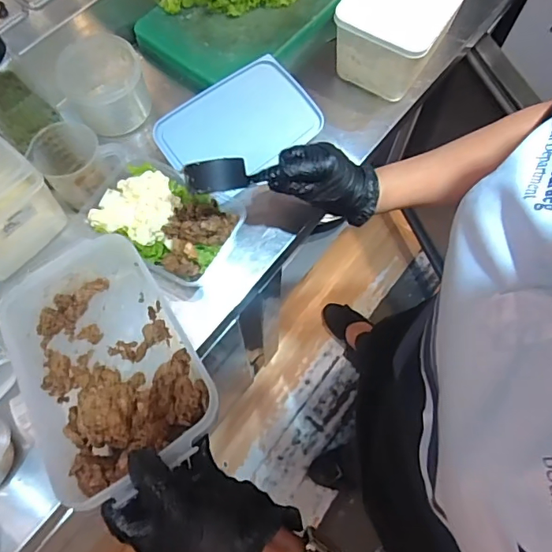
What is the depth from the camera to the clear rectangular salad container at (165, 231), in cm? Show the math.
Edge pixels: (108, 186), (219, 255)
Actual span across the view ~ 15.5 cm
Apparent span = sqrt((219 - 108)**2 + (255 - 186)**2) = 131 px
Focal length ~ 490 px
Distance = focal length * actual span / apparent span = 490 * 15.5 / 131 = 58.0 cm
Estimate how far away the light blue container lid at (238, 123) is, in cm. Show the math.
Edge pixels: (175, 169), (300, 85)
Actual span across the view ~ 20.2 cm
Apparent span = sqrt((300 - 175)**2 + (169 - 85)**2) = 151 px
Distance = focal length * actual span / apparent span = 490 * 20.2 / 151 = 65.5 cm
